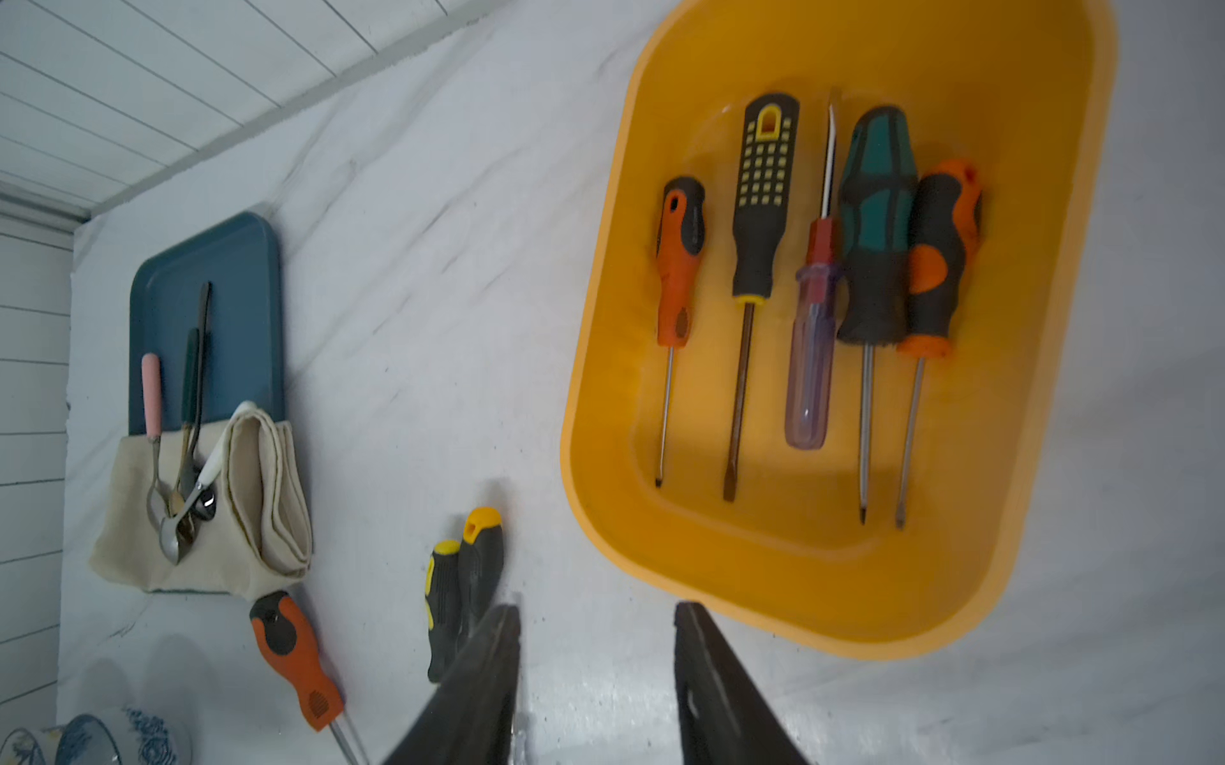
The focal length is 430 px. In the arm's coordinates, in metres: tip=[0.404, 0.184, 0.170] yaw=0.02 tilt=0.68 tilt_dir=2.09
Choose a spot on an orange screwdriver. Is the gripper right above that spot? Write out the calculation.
Orange screwdriver: pixel (683, 227)
Spot straight below the gripper: (697, 517)
Error right in the picture ≈ 0.000 m
Error up in the picture ≈ 0.141 m
Picture right, in the arm's axes = (cos(yaw), sin(yaw)) = (cos(0.02), sin(0.02)) = (1.000, 0.020)
Picture up, in the arm's axes = (-sin(yaw), cos(yaw)) = (-0.020, 1.000)
Move = error right × picture right + error up × picture up = 0.000 × (1.000, 0.020) + 0.141 × (-0.020, 1.000) = (-0.003, 0.141) m
New position = tip + move = (0.404, 0.184) + (-0.003, 0.141) = (0.401, 0.325) m
Distance to move = √((-0.003)² + 0.141²) = 0.141 m
Lined up (within 0.02 m)? 0.141 ≥ 0.02, so no
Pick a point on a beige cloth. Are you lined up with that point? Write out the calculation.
Beige cloth: pixel (249, 556)
Spot straight below the gripper: (697, 517)
Error right in the picture ≈ -0.319 m
Error up in the picture ≈ -0.042 m
Picture right, in the arm's axes = (cos(yaw), sin(yaw)) = (cos(0.02), sin(0.02)) = (1.000, 0.020)
Picture up, in the arm's axes = (-sin(yaw), cos(yaw)) = (-0.020, 1.000)
Move = error right × picture right + error up × picture up = -0.319 × (1.000, 0.020) + (-0.042) × (-0.020, 1.000) = (-0.318, -0.048) m
New position = tip + move = (0.404, 0.184) + (-0.318, -0.048) = (0.086, 0.136) m
Distance to move = √((-0.318)² + (-0.048)²) = 0.322 m
Lined up (within 0.02 m)? 0.322 ≥ 0.02, so no
